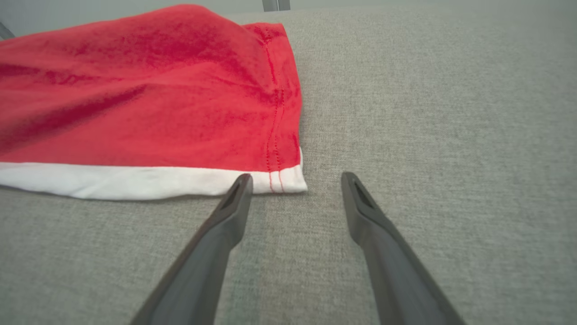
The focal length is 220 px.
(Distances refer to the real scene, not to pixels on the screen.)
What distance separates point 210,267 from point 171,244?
5.6cm

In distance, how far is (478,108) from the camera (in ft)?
0.450

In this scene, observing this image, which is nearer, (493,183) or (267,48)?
(493,183)

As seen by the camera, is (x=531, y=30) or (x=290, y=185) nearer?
(x=290, y=185)

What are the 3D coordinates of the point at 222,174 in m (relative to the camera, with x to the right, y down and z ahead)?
(-0.035, 0.007, 0.118)

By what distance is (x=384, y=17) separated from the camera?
0.239 meters

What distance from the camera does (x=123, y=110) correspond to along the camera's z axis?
139 millimetres

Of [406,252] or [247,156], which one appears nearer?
[406,252]

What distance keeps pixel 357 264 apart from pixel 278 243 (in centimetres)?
3.5

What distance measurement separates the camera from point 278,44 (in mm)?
161

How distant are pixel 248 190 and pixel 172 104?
83 mm

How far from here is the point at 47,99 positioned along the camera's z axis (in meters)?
0.143

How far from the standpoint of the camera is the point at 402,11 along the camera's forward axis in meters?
0.247

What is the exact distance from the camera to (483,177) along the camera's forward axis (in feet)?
0.358

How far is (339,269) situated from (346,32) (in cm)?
21.6

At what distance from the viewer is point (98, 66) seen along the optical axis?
154mm

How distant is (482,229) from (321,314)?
0.079 m

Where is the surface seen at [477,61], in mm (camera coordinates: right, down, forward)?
(148, -77, 168)

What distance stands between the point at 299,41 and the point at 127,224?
7.99 inches

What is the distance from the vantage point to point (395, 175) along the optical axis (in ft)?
0.377

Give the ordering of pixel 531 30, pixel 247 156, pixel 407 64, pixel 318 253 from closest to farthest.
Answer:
pixel 318 253 < pixel 247 156 < pixel 407 64 < pixel 531 30

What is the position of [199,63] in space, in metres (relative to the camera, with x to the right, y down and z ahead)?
(-0.061, -0.068, 0.154)

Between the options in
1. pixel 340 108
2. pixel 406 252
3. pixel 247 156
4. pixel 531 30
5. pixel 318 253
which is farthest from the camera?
pixel 531 30
